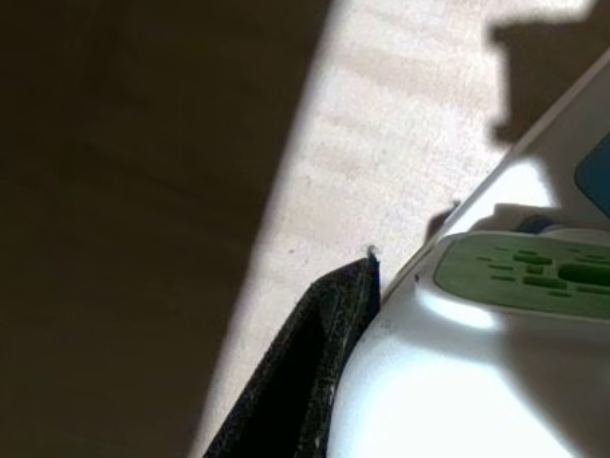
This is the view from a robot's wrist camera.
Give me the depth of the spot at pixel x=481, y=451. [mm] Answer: 74 millimetres
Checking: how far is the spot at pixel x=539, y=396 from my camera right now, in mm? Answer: 74 millimetres
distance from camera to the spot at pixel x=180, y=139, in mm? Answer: 208 millimetres
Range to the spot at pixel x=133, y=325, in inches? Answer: 8.5 inches
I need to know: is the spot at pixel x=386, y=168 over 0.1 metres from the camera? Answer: yes
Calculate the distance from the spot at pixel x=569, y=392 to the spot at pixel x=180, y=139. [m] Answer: 0.147 metres
